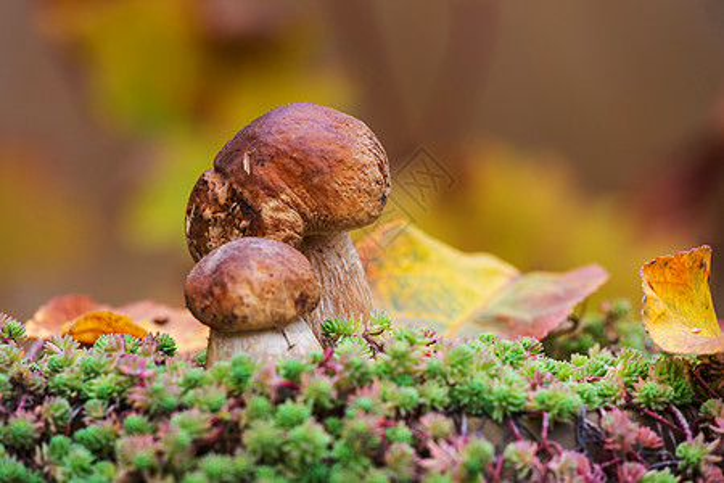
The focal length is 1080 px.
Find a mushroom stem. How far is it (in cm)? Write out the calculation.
Location: (263, 343)
Opposite edges: (206, 350), (316, 338)
Apparent size = sqrt((316 - 206)^2 + (350 - 338)^2) = 111 px
Physical size ≈ 3.7 cm
Distance from the camera = focal length * physical size / apparent size = 1080 * 3.7 / 111 = 36.0 cm
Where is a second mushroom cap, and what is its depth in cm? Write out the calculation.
Location: (251, 285)
Opposite edges: (185, 292), (316, 279)
Apparent size = sqrt((316 - 185)^2 + (292 - 279)^2) = 132 px
Physical size ≈ 4.3 cm
Distance from the camera = focal length * physical size / apparent size = 1080 * 4.3 / 132 = 35.2 cm
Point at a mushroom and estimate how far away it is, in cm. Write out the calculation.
Location: (298, 197)
Opposite edges: (230, 140), (372, 301)
Apparent size = sqrt((372 - 230)^2 + (301 - 140)^2) = 215 px
Physical size ≈ 7.9 cm
Distance from the camera = focal length * physical size / apparent size = 1080 * 7.9 / 215 = 39.7 cm
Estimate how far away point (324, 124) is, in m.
0.402
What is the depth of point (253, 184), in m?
0.395
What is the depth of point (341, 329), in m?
0.388
